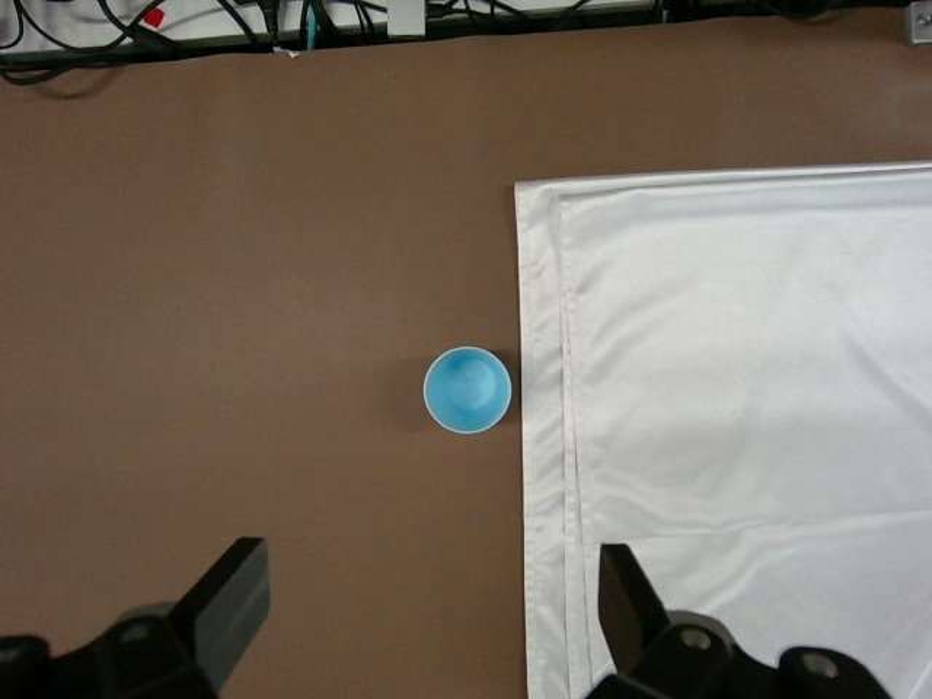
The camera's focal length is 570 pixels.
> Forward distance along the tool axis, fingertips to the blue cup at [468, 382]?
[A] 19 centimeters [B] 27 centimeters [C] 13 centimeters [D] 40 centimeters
[D] 40 centimeters
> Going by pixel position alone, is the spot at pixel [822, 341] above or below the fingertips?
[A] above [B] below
[A] above
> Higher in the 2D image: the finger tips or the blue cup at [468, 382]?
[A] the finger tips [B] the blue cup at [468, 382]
[B] the blue cup at [468, 382]
